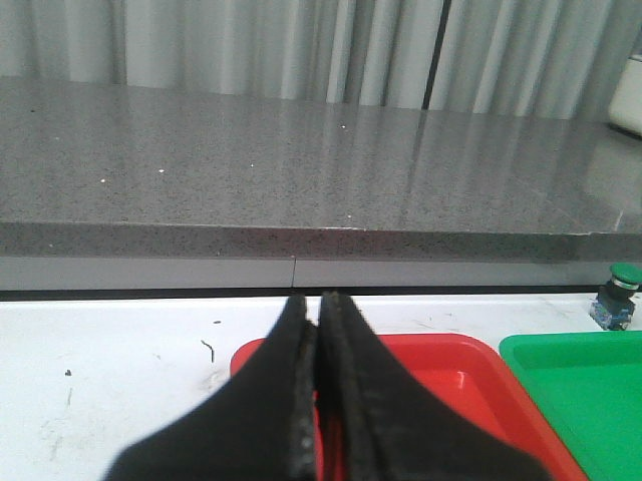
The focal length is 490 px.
What's the camera depth reading for the surface at <350, 194>? Answer in inches.
25.9in or so.
Range to the surface at <110, 77>? Answer in inches.
Its depth is about 40.7in.
How far do you reckon the surface at <515, 227> is from the surface at <5, 222>? Answer in inches.
approx 22.5in
Depth of the surface at <515, 227> from the viewer? Answer in inches.
The camera is 24.5in from the surface at <515, 227>.
